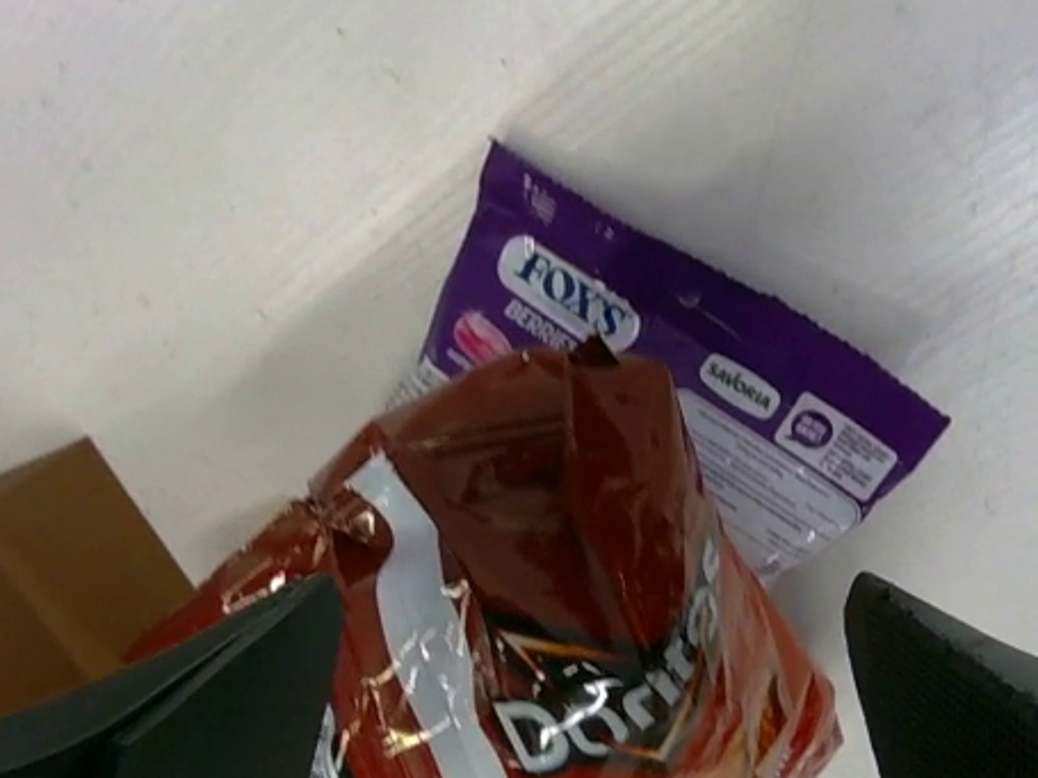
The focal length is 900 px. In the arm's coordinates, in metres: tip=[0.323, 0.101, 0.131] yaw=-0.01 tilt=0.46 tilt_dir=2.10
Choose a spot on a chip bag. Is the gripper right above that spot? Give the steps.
Chip bag: at (580, 701)
Spot straight below the gripper: (586, 583)
Error right in the picture ≈ 0.001 m
Error up in the picture ≈ -0.017 m
Picture right, in the arm's axes = (cos(yaw), sin(yaw)) = (cos(-0.01), sin(-0.01)) = (1.000, -0.010)
Picture up, in the arm's axes = (-sin(yaw), cos(yaw)) = (0.010, 1.000)
Move = error right × picture right + error up × picture up = 0.001 × (1.000, -0.010) + (-0.017) × (0.010, 1.000) = (0.001, -0.017) m
Target = tip + move = (0.323, 0.101) + (0.001, -0.017) = (0.324, 0.084) m
Distance to move = √(0.001² + (-0.017)²) = 0.017 m
Lined up (within 0.02 m)? 0.017 < 0.02, so yes
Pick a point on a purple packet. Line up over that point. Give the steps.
Purple packet: at (801, 427)
Spot straight below the gripper: (586, 583)
Error right in the picture ≈ 0.031 m
Error up in the picture ≈ -0.013 m, after correcting for the viewing angle (in raw pixels, the point is above the landing spot)
Picture right, in the arm's axes = (cos(yaw), sin(yaw)) = (cos(-0.01), sin(-0.01)) = (1.000, -0.010)
Picture up, in the arm's axes = (-sin(yaw), cos(yaw)) = (0.010, 1.000)
Move = error right × picture right + error up × picture up = 0.031 × (1.000, -0.010) + (-0.013) × (0.010, 1.000) = (0.031, -0.013) m
Target = tip + move = (0.323, 0.101) + (0.031, -0.013) = (0.354, 0.088) m
Distance to move = √(0.031² + (-0.013)²) = 0.034 m
Lined up to begin with (within 0.02 m)? 0.034 ≥ 0.02, so no
